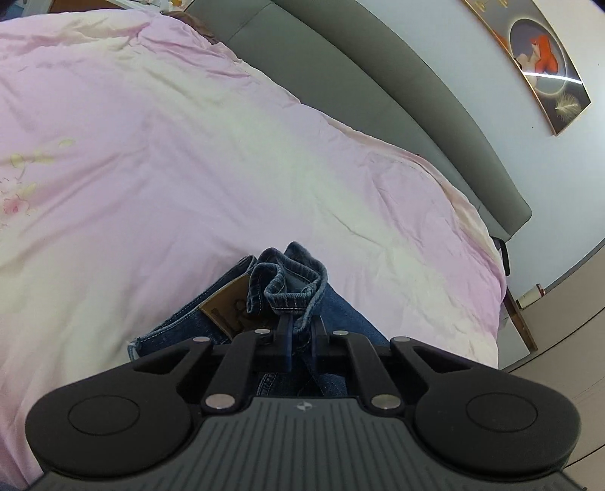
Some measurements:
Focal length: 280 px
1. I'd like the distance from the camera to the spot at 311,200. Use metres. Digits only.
0.507
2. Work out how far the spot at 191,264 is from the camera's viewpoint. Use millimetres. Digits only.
266
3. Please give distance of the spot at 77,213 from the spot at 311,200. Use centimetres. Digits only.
38.9
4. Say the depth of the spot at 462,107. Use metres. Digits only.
1.008
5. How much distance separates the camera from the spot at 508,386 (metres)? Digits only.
0.054
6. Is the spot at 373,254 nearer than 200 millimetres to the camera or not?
No
